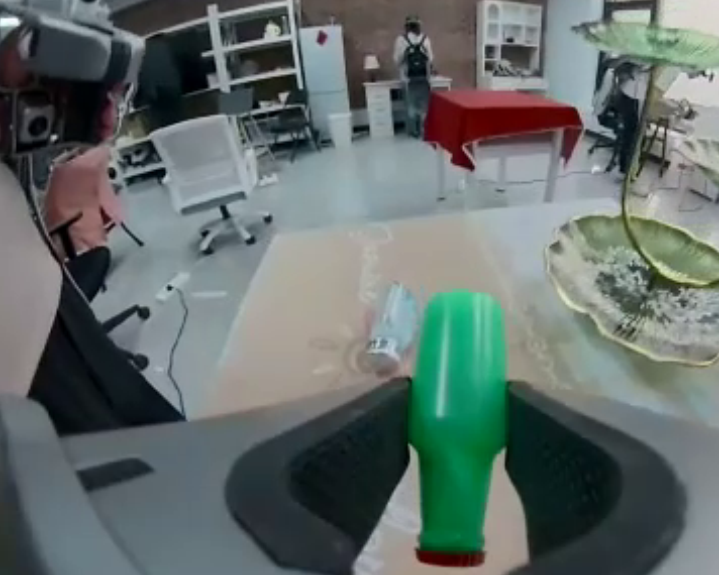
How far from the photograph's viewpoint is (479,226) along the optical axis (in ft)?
1.393

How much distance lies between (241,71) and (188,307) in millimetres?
3574

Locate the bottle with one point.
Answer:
(459, 406)

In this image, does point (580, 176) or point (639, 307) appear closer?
point (639, 307)

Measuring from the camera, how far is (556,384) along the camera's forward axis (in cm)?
21.9

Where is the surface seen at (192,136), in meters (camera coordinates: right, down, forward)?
(-0.977, -0.786, 1.595)

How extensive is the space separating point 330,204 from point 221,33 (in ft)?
10.476

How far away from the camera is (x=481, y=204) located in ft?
6.653

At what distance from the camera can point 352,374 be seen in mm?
282

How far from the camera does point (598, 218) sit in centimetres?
29.9

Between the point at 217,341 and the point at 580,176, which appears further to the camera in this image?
the point at 580,176

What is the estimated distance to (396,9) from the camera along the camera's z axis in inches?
129.12

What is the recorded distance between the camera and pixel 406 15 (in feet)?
10.892

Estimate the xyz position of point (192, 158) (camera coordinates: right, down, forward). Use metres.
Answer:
(-1.021, -0.707, 1.722)

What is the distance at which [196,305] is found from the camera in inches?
68.51

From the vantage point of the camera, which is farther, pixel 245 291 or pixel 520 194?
pixel 520 194

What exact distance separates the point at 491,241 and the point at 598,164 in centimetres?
318.3

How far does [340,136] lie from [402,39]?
1.464 m
